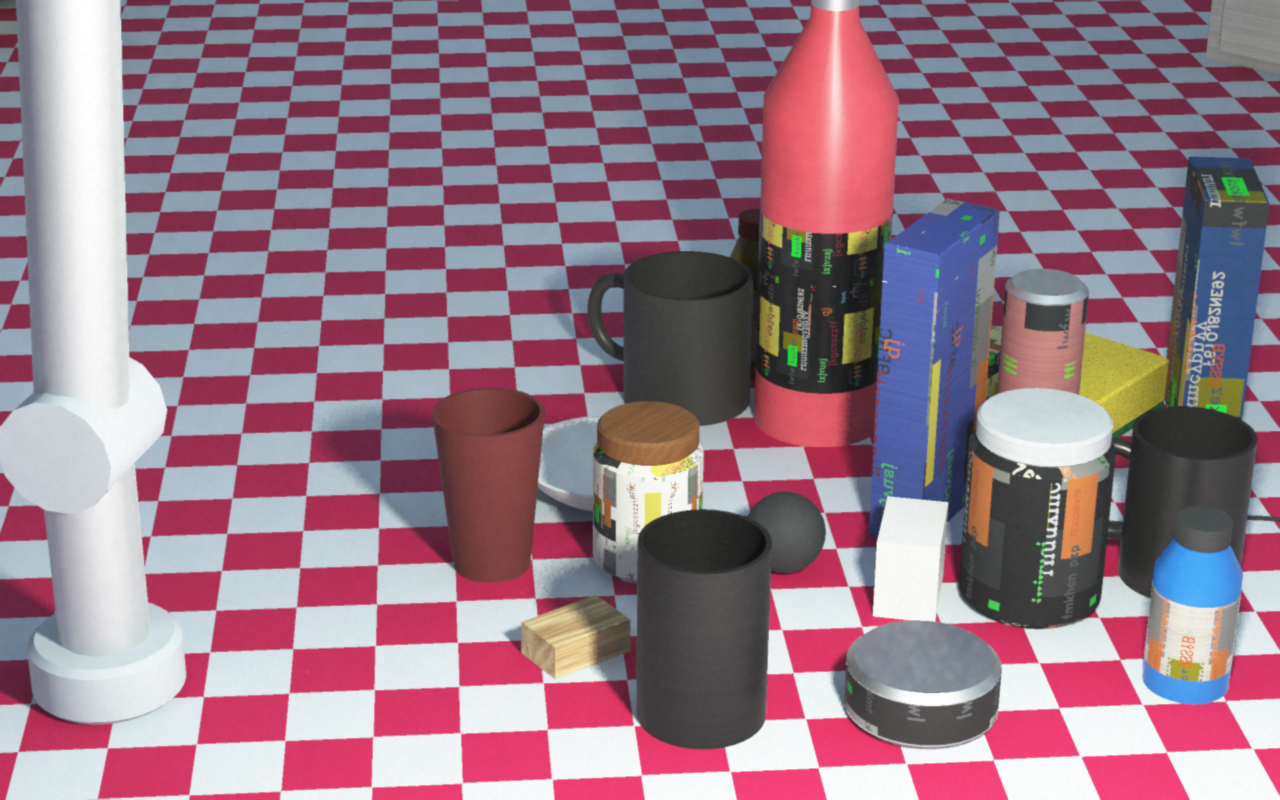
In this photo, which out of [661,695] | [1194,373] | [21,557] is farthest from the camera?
[1194,373]

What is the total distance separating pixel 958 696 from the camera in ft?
4.21

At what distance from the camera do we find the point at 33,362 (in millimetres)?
1252

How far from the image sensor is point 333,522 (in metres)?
1.52

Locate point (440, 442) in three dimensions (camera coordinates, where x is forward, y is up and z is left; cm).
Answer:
(142.4, -2.5, 11.8)

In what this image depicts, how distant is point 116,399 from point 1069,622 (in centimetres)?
56.2

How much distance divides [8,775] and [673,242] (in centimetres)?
84.4

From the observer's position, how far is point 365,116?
2240 mm

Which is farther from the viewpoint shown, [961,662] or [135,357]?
[135,357]

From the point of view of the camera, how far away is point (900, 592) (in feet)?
4.64

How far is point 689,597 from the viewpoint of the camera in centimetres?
125.7

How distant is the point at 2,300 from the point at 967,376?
77.7 centimetres

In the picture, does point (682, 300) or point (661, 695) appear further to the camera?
point (682, 300)

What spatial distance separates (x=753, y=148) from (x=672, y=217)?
0.19 metres

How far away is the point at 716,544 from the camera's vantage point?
4.327 ft

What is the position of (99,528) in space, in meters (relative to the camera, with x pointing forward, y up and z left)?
(1.280, -0.068, 0.288)

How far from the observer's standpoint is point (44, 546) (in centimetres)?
149.4
